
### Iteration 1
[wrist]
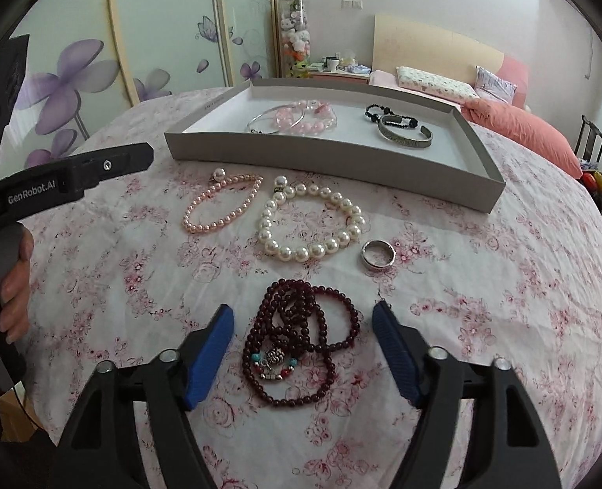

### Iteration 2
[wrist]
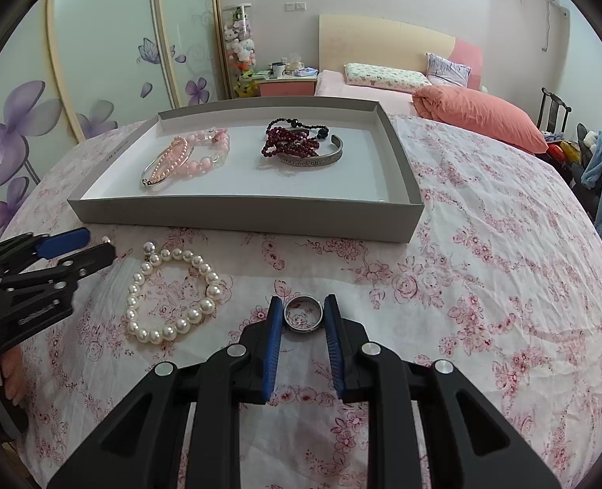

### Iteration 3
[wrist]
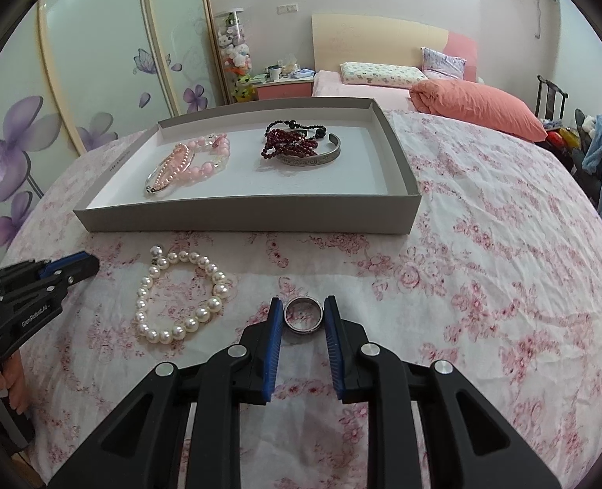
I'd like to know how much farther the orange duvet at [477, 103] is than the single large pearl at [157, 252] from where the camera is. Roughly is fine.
57 centimeters
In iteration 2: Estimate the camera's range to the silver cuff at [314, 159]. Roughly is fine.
21 centimeters
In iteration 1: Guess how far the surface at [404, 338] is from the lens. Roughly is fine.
8 centimeters
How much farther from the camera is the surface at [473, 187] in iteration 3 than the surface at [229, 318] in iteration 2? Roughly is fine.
6 centimeters
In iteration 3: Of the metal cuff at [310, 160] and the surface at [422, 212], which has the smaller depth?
the surface at [422, 212]
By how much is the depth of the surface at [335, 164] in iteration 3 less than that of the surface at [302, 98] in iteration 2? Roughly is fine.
5 centimeters
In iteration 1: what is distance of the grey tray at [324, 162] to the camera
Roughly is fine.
19 centimeters
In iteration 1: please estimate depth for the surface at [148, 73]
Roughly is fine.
74 centimeters
